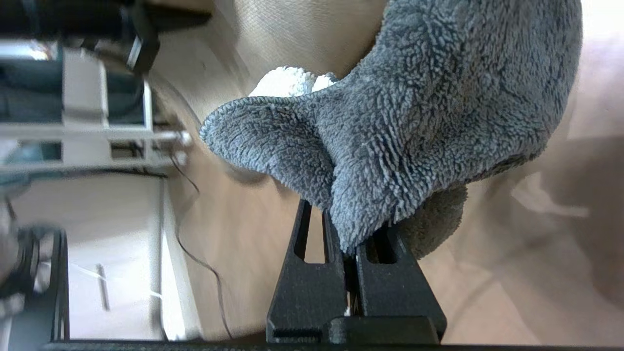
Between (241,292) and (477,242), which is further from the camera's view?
(241,292)

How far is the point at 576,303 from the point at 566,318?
0.044 feet

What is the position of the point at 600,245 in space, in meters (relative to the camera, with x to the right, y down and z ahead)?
(0.185, 0.047, 0.193)

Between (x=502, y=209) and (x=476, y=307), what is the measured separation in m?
0.088

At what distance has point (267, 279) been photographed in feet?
2.034

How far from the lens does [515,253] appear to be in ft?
0.755

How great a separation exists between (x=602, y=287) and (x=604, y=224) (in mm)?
41

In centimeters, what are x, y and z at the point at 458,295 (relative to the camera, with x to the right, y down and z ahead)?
(13.2, 10.8, 27.1)

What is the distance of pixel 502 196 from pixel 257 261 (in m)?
0.535

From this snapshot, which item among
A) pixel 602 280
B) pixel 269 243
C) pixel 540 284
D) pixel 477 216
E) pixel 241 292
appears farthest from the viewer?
pixel 241 292

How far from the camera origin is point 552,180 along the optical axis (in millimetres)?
207

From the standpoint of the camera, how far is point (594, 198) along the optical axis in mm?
193

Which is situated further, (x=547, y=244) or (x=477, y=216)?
(x=477, y=216)

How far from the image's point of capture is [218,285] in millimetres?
1004

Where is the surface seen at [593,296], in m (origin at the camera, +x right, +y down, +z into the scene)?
(0.185, 0.081, 0.198)

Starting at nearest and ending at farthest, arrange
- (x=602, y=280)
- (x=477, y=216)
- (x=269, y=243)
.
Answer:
(x=602, y=280), (x=477, y=216), (x=269, y=243)

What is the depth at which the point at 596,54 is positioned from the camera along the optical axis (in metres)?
0.185

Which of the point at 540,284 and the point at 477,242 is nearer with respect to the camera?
the point at 540,284

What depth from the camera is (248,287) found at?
2.374 feet

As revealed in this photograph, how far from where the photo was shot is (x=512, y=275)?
0.764 ft

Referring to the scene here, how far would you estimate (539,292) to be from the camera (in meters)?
0.220

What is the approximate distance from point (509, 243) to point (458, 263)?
4.9cm

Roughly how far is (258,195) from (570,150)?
538mm
